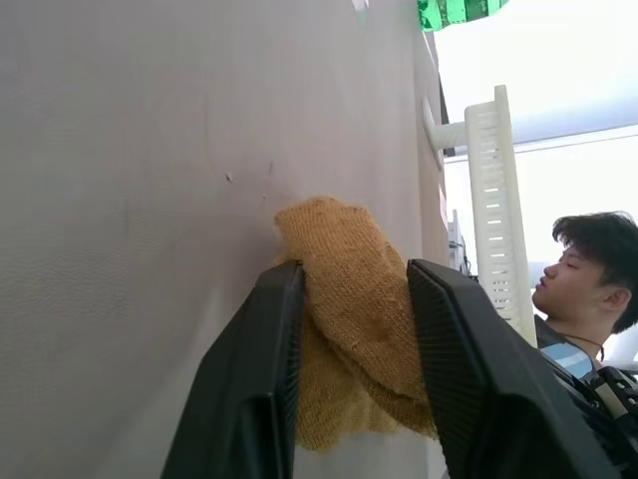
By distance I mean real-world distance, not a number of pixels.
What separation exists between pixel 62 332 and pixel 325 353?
2.46 inches

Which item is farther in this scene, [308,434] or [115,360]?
[308,434]

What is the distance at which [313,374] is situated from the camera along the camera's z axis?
0.106 m

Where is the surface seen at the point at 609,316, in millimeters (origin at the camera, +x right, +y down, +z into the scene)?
(641, 164, 857)

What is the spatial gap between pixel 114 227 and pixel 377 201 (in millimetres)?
205

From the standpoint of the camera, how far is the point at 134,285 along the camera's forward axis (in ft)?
0.269

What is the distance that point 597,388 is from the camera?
8.06 inches

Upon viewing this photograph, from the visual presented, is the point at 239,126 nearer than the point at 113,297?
No

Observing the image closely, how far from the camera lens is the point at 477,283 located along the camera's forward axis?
0.257 ft

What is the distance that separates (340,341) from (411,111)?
0.412 m

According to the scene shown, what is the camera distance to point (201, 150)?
107 millimetres

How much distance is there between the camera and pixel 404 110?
1.366 feet

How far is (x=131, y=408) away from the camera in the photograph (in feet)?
0.254

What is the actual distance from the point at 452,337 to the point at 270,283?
3.6 centimetres

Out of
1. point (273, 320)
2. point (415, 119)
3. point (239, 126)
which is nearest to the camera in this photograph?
point (273, 320)

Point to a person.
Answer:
(588, 269)

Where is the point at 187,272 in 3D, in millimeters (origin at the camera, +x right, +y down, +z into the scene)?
(-32, 8, 97)

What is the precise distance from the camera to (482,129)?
449mm
